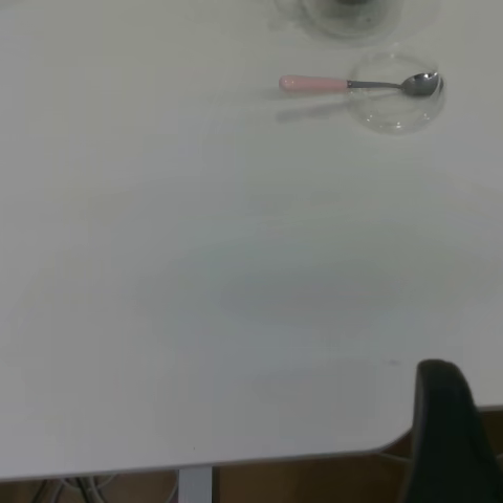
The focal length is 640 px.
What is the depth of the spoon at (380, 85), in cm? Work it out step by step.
Actual span ≈ 13.8 cm
Endpoints: (281, 88), (438, 84)
Span in the image = √((438 − 281)² + (88 − 84)²) = 157 px
Distance from the camera = focal length × actual span / span in the image = 640 × 13.8 / 157 = 56.3 cm
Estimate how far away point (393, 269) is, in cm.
50.2
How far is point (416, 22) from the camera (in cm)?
60.4
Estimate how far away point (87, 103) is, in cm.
57.4
